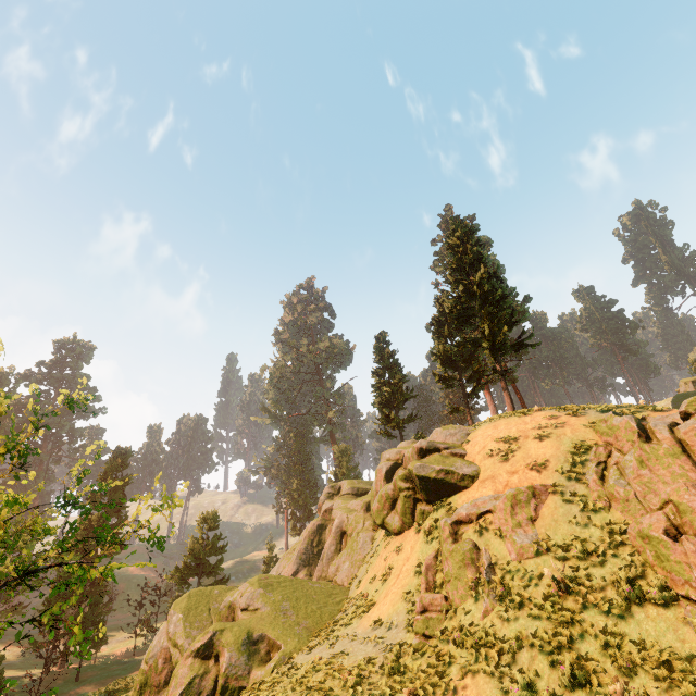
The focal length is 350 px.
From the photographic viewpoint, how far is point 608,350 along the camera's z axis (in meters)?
75.5

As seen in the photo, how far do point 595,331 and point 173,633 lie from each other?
90.0 metres

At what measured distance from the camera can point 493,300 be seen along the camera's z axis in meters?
23.2

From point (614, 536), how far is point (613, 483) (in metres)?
1.81

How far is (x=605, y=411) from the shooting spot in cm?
1500

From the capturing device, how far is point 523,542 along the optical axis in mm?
11430

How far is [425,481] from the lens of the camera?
1605 cm

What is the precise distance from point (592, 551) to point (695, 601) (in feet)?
8.21

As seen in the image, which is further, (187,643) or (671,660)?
(187,643)

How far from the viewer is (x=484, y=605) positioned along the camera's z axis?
1063cm

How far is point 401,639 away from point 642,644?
7.15m

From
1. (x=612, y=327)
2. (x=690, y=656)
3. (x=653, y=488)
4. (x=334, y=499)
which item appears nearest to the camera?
(x=690, y=656)

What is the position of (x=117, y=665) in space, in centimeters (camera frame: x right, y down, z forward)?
(-2255, 3109, 3412)

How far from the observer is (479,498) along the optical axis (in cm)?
1405

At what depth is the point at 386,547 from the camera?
18625 millimetres

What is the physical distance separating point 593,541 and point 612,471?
104 inches

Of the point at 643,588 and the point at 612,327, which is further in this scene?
the point at 612,327

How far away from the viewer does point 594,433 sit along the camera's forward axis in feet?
45.0

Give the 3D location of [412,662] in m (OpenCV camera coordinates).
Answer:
(1.98, 9.62, 10.63)

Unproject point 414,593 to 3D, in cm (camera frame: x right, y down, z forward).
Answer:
(258, 946, 1342)

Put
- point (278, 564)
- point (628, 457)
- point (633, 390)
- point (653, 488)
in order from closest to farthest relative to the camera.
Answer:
point (653, 488)
point (628, 457)
point (278, 564)
point (633, 390)

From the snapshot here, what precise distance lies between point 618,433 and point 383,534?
14011 mm

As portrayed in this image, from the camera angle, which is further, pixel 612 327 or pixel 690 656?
pixel 612 327
